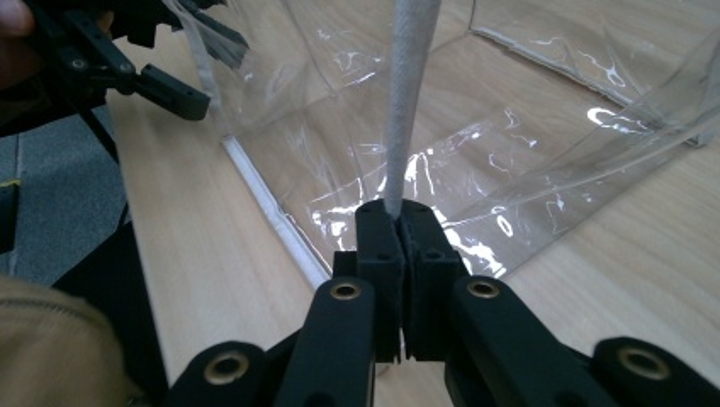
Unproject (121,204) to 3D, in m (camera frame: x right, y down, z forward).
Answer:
(-0.728, 0.003, 1.122)

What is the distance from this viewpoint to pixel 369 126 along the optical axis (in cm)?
27.0

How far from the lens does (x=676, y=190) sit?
0.688ft

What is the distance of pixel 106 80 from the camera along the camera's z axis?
212mm

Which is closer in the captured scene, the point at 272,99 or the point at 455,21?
the point at 272,99

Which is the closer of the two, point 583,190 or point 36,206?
point 583,190

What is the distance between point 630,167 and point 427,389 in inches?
7.17

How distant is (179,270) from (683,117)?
1.100 ft

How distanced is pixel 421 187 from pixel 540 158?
3.11 inches

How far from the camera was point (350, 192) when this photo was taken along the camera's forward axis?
23.4 centimetres

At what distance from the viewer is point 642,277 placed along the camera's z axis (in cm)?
18.2

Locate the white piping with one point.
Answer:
[410, 94]

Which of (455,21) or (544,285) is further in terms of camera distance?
(455,21)

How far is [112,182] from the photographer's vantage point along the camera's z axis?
3.900ft

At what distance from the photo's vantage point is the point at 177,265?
21.6 cm

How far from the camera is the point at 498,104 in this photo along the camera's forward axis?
0.894ft

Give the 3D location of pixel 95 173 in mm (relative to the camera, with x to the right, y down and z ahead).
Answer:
(-875, -98, 1218)

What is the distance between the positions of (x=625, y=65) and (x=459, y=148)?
0.159m
